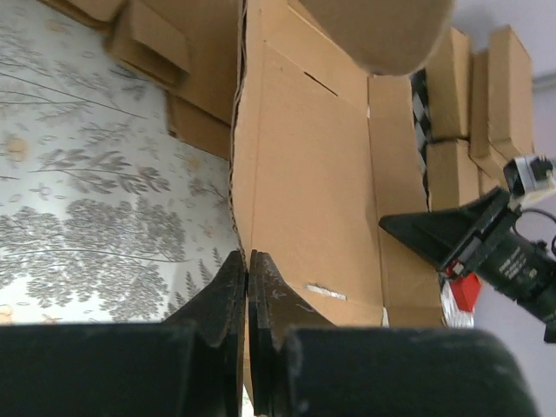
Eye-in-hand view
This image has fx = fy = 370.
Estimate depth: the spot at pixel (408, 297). 39.6cm.
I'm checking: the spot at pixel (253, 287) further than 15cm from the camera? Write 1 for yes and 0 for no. 0
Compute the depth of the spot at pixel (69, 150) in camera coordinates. 27.6cm.
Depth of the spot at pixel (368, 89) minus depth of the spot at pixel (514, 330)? -34.2cm.
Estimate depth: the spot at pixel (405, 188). 42.5cm.
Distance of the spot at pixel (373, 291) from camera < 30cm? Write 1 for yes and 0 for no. 0
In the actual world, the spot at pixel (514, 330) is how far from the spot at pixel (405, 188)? 59.4cm.
